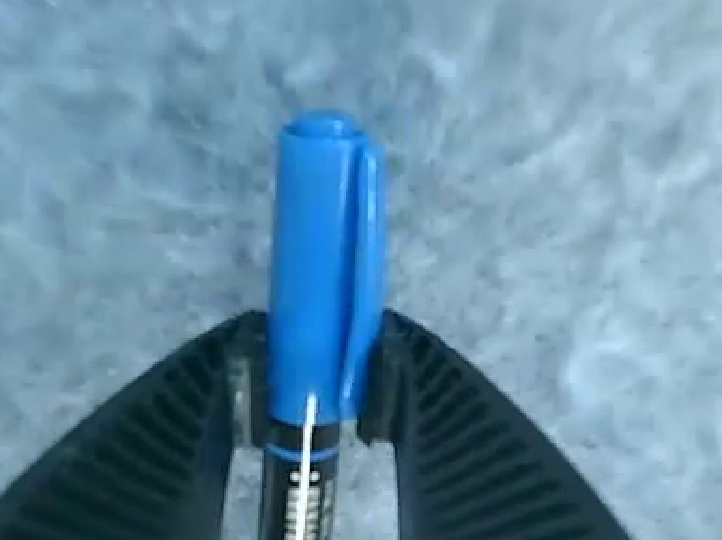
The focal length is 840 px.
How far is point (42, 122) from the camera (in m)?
0.131
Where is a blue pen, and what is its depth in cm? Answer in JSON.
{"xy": [328, 240], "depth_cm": 11.5}
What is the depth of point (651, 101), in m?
0.130
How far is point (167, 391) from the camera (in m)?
0.106
